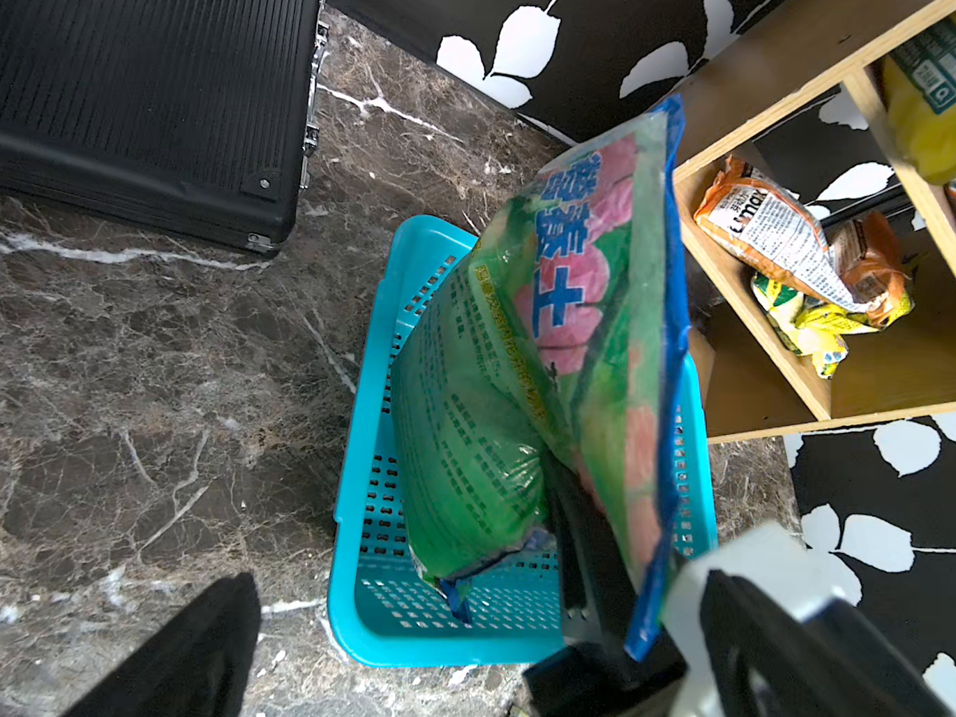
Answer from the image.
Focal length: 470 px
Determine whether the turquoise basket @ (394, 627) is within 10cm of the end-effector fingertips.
nope
